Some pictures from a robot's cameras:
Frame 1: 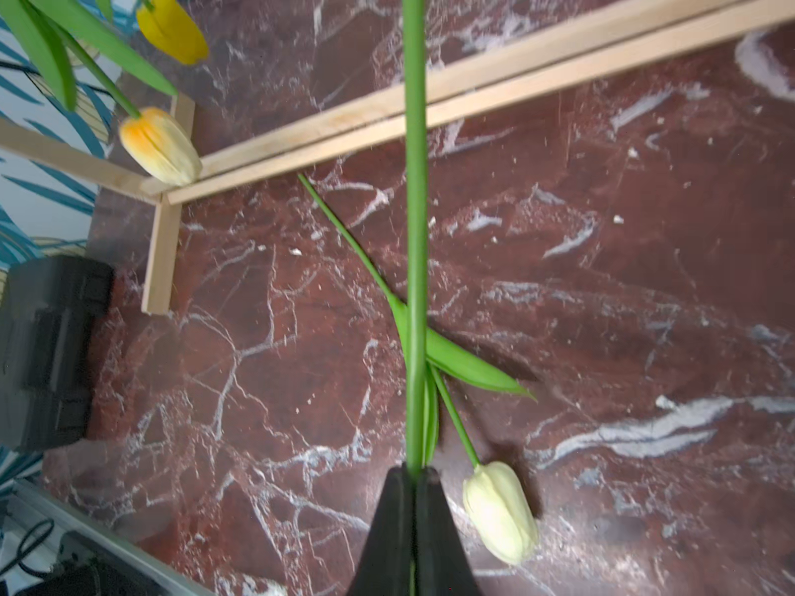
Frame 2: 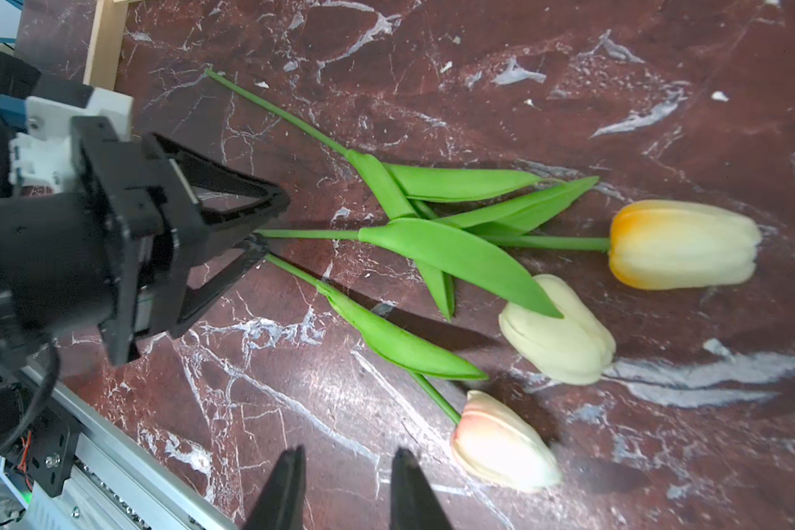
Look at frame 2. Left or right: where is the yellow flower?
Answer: Right.
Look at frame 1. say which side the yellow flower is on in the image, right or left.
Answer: Left.
